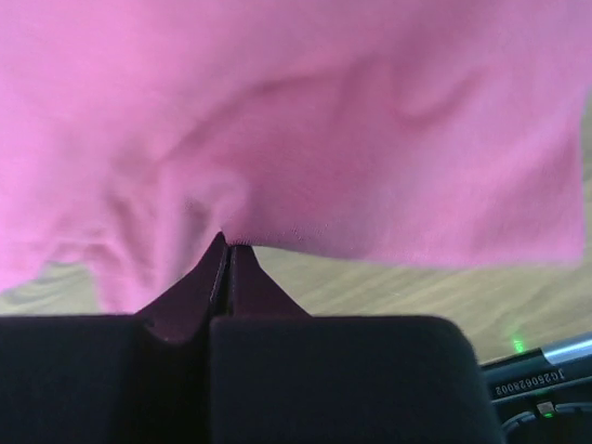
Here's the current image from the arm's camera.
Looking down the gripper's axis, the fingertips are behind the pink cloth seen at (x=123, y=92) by 0.039 m.
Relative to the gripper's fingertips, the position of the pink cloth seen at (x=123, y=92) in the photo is higher.
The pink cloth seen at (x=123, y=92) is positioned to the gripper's left.
